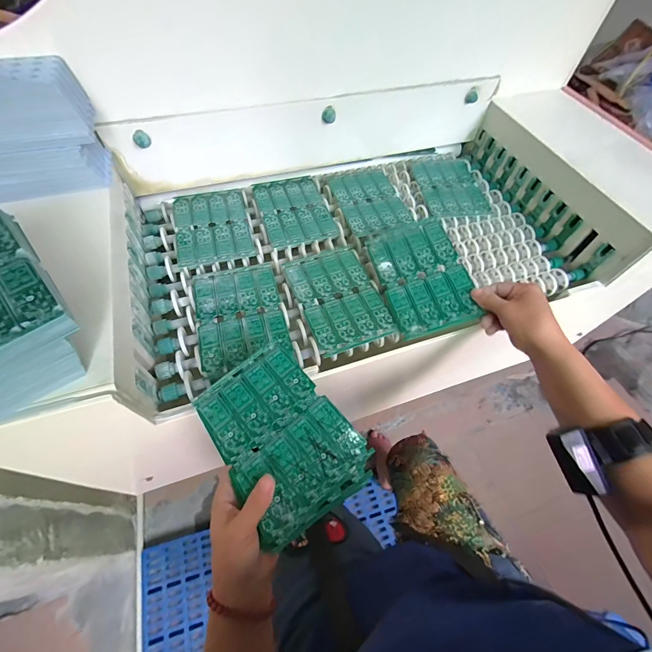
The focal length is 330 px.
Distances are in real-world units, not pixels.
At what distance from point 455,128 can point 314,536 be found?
2.716 feet

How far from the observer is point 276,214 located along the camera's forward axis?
0.59 meters

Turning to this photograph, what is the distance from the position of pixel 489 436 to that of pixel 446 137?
1.16 meters

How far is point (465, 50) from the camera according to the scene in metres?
0.78

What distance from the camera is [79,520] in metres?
0.89

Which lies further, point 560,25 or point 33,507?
point 33,507

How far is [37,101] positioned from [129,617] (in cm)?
140.5

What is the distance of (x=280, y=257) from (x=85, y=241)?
274 millimetres

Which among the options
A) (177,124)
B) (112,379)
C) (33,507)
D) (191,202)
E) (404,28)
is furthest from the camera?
(404,28)

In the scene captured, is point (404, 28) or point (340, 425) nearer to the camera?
point (340, 425)

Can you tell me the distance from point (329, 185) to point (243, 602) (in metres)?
0.64

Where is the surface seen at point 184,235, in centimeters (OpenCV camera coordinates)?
(-23.3, -14.8, 54.4)

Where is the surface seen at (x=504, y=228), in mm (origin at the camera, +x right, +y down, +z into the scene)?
(336, -184, 623)

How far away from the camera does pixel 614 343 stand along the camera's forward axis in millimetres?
1641

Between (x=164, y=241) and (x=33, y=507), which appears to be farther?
(x=33, y=507)

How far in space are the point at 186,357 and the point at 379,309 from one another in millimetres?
286

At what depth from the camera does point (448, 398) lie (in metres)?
1.43

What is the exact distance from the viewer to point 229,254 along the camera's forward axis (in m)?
0.53

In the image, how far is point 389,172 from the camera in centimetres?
69.4

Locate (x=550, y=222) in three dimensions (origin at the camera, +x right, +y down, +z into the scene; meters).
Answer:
(0.421, -0.193, 0.619)

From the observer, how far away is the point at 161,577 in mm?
1085

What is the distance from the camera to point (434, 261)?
0.50 meters

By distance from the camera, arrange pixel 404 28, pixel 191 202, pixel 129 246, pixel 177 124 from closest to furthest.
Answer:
pixel 129 246 < pixel 177 124 < pixel 191 202 < pixel 404 28
